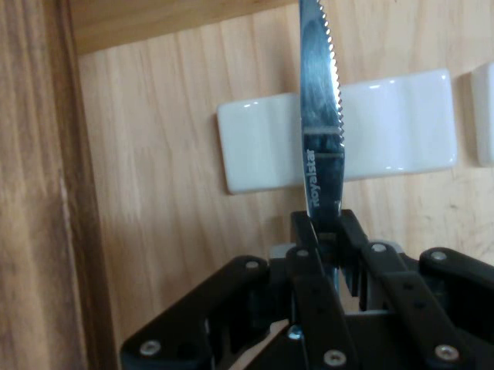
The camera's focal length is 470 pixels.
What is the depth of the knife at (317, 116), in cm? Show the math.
Physical size ≈ 1.6 cm
Edge pixels: (301, 117), (342, 115)
Size in pixels = √((342 − 301)² + (117 − 115)²) = 41 px
Distance = focal length × physical size ÷ size in pixels = 470 × 1.6 ÷ 41 = 18.3 cm
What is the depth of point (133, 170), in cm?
24.6
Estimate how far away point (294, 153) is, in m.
0.213
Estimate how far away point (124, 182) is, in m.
0.247
